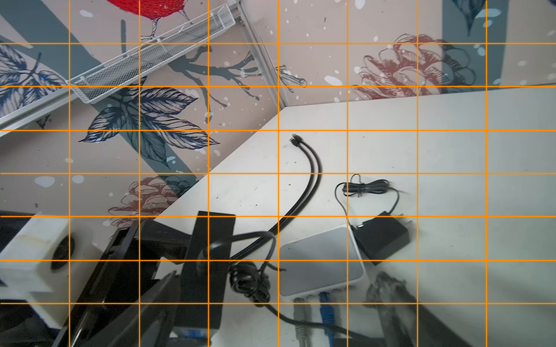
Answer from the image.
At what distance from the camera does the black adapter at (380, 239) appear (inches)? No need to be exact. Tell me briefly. Roughly 9in.
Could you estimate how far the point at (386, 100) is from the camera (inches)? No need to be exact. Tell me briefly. Maybe 19in.
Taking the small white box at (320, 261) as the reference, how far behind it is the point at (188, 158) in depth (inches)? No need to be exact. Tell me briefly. Depth difference is 18in.
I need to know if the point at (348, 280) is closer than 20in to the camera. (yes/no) yes
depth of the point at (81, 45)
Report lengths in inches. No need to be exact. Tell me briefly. The depth is 20in.
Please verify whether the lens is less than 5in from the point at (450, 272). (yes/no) no
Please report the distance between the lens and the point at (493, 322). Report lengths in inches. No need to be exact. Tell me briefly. Depth: 6in.
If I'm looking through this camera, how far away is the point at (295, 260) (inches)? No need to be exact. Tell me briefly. Around 10in.
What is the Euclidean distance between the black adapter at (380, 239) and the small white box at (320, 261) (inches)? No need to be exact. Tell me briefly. Somewhere around 3in.
